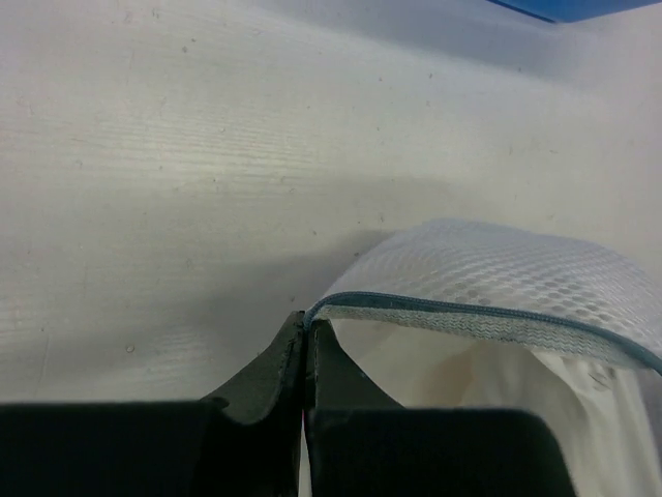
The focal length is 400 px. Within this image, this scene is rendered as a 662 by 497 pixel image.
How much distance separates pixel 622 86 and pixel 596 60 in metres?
0.058

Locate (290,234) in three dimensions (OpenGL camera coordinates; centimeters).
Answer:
(-2.7, 1.0, -22.8)

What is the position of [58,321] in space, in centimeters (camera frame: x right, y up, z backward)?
(-12.1, -3.0, -17.2)

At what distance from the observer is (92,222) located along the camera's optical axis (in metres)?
0.176

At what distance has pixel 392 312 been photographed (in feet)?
0.393

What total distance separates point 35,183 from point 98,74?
0.177 feet

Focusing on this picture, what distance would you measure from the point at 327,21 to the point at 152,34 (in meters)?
0.097

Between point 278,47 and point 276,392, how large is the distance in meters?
0.195

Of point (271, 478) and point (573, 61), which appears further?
point (573, 61)

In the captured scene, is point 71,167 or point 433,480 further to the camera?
point 71,167

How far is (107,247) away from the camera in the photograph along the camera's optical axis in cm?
18.0

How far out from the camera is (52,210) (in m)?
0.168

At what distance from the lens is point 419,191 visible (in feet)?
0.907

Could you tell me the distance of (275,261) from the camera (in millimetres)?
224

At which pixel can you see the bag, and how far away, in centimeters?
(497, 274), 12.2 centimeters

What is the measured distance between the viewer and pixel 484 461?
3.1 cm

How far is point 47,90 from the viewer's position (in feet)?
0.537

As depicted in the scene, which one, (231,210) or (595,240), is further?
(595,240)
